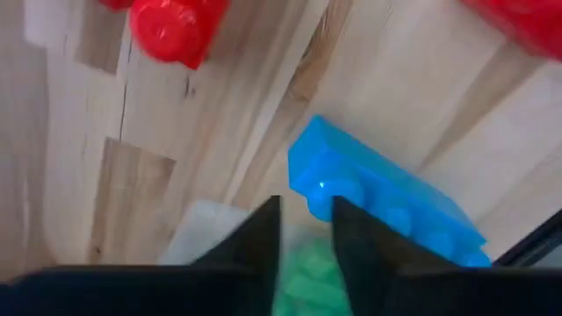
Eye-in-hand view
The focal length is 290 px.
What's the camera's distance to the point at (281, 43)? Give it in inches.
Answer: Looking through the camera, the point at (281, 43) is about 6 inches away.
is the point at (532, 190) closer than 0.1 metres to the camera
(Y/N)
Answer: N.
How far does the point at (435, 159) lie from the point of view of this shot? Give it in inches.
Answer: Along the camera's viewing axis, the point at (435, 159) is 7 inches out.
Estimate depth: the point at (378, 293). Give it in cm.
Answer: The depth of the point at (378, 293) is 7 centimetres.
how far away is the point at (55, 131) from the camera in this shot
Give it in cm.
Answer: The distance between the lens and the point at (55, 131) is 17 centimetres.
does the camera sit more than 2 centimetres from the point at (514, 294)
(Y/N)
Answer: Y.
